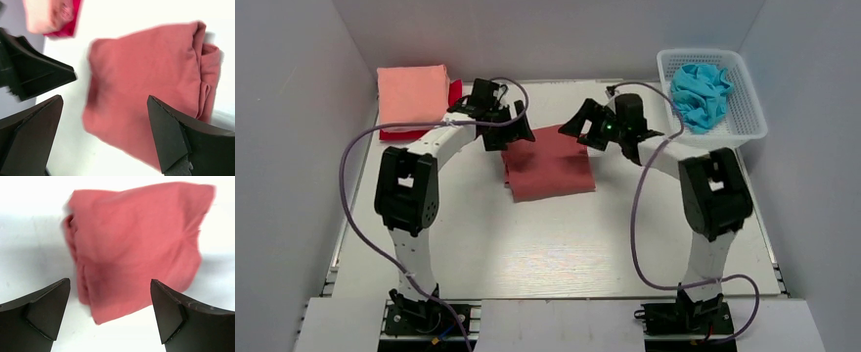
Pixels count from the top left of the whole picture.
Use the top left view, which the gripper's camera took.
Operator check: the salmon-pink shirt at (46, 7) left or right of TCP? left
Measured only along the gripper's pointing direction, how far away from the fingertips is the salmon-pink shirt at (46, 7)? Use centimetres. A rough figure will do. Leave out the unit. 36
